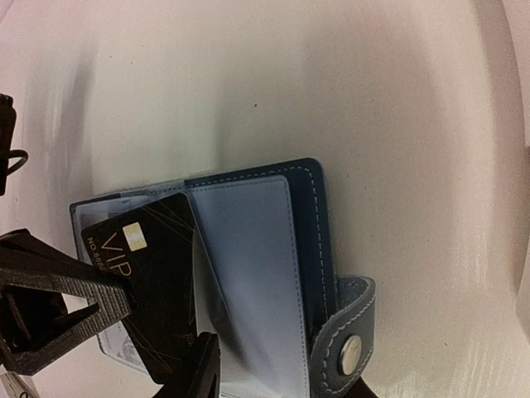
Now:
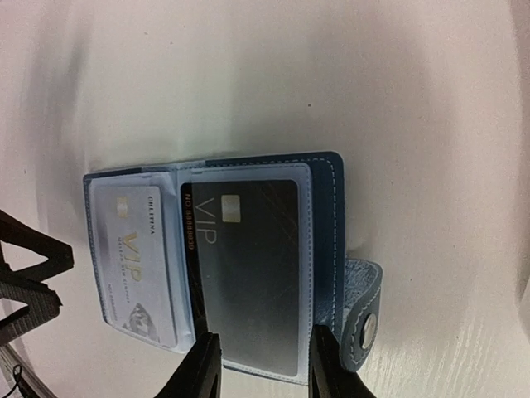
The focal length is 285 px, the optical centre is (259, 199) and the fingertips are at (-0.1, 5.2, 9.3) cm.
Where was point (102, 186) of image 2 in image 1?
[86, 214]
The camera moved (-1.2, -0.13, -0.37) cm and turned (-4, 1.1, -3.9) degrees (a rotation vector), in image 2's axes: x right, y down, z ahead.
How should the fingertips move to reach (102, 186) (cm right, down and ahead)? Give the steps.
Same point in image 1: (86, 214)
Lens distortion: too large to triangulate
Depth by eye ~ 14.4 cm
Right of the camera ~ -8.8 cm
Down from the camera ~ -0.7 cm
From the fingertips = (right, down, depth) - fingertips = (-8.8, -0.7, 14.4) - (-0.1, 5.2, 9.3) = (-8.7, -5.9, 5.1) cm
Between the fingers? no
